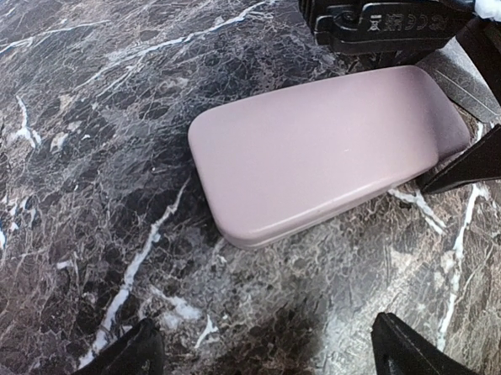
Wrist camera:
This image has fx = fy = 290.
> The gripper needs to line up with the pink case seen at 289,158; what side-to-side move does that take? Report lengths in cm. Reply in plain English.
I'd say 0.9 centimetres to the right.
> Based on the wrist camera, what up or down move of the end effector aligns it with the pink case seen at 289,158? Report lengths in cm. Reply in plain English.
4.4 centimetres up in the tool frame.
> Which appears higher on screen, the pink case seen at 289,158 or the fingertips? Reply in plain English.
In the picture, the pink case seen at 289,158 appears higher than the fingertips.
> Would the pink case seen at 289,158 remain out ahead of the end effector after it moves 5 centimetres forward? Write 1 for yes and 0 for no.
1
